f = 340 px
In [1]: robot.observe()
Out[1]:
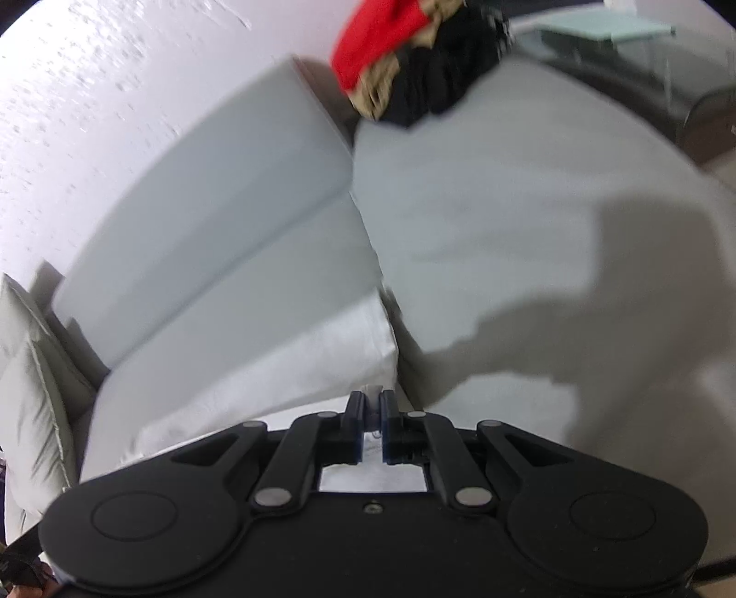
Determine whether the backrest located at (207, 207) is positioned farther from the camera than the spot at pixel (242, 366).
Yes.
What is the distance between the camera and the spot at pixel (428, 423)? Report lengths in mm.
Around 95 mm.
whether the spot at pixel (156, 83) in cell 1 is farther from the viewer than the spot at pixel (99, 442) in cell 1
No.
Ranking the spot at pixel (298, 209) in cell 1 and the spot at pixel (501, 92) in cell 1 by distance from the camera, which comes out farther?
The spot at pixel (298, 209) in cell 1.
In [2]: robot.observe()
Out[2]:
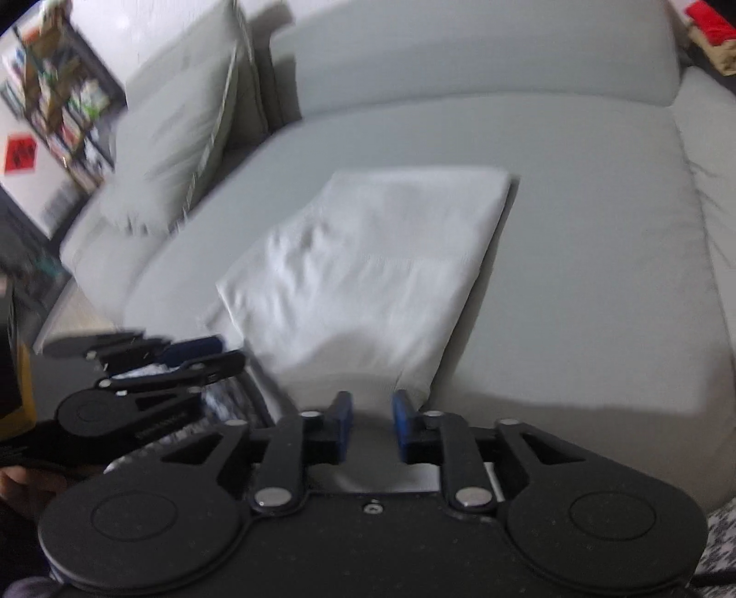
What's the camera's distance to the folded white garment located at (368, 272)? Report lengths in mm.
Around 290 mm.
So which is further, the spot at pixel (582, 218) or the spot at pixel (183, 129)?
The spot at pixel (183, 129).
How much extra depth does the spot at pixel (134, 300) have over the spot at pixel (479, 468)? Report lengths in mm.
Around 427 mm.
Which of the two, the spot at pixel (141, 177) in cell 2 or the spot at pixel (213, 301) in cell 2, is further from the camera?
The spot at pixel (141, 177) in cell 2.
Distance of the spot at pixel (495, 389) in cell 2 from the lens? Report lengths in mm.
Around 192 mm.
